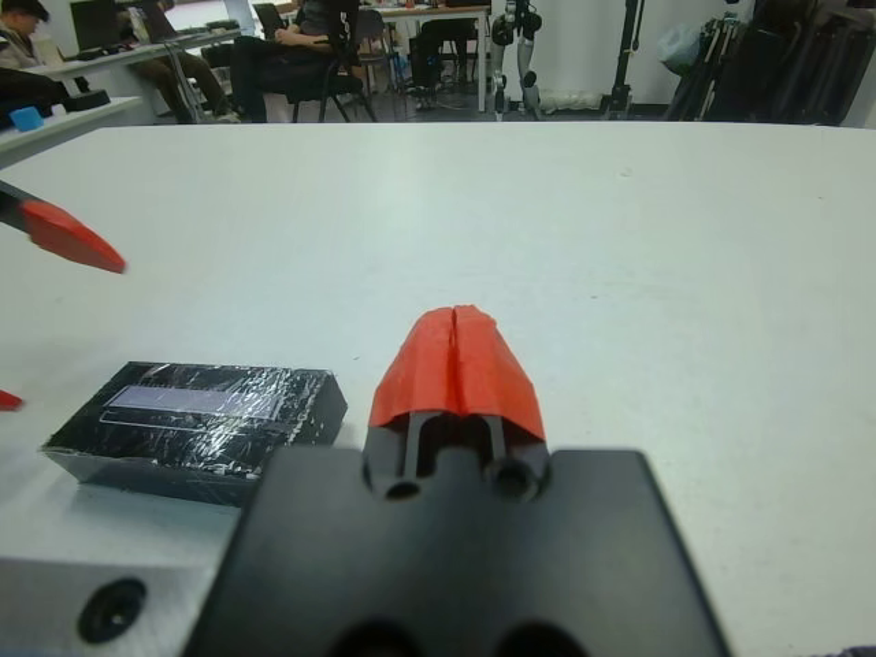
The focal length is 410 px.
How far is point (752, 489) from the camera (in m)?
0.157
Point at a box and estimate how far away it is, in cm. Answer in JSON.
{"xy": [189, 431], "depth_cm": 16.1}
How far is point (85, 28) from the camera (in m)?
2.205
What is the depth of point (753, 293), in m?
0.249
